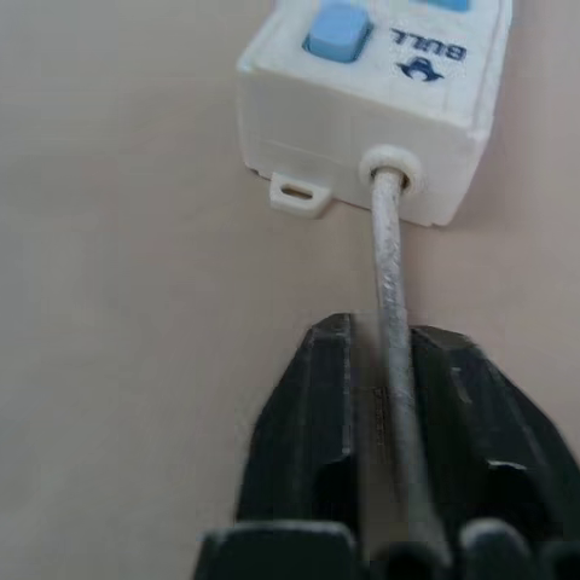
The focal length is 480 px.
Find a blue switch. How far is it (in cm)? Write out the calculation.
Location: (335, 28)
Endpoints: (314, 20), (365, 42)
Span in the image = √((365 − 314)² + (42 − 20)²) = 56 px
Real span ≈ 1.3 cm
Depth = focal length × real span ÷ span in the image = 480 × 1.3 ÷ 56 = 11.1 cm
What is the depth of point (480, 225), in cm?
14.1
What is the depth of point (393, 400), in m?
0.086
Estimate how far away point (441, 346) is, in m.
0.080
